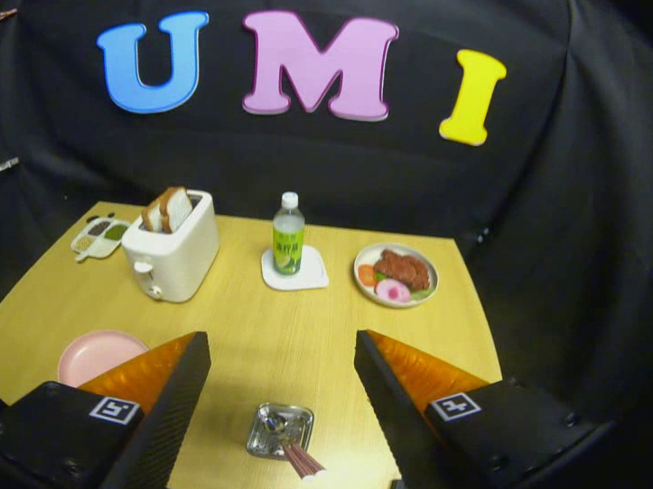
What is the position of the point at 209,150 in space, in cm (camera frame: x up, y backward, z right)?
(29.8, -73.2, -31.6)

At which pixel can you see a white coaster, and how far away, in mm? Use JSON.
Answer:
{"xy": [304, 277], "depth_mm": 633}

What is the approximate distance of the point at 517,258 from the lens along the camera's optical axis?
84.0 centimetres

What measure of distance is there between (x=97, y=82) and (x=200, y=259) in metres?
0.697

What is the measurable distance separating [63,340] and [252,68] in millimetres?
825

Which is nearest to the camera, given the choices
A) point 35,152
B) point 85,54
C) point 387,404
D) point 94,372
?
point 387,404

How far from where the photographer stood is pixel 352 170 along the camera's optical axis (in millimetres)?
782

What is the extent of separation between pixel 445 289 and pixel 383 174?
0.387 metres

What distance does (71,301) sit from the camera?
472 mm

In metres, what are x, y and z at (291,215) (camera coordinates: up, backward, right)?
(0.062, -0.541, -0.064)

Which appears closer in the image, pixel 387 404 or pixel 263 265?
pixel 387 404

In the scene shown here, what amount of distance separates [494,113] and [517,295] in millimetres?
648

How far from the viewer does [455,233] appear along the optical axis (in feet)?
3.087

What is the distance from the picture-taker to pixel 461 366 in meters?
0.476

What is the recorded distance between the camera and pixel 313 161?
2.502ft

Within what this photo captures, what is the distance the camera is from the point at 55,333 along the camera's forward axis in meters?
0.392

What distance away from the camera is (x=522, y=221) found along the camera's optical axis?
81.1 centimetres

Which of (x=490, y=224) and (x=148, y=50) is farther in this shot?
(x=490, y=224)
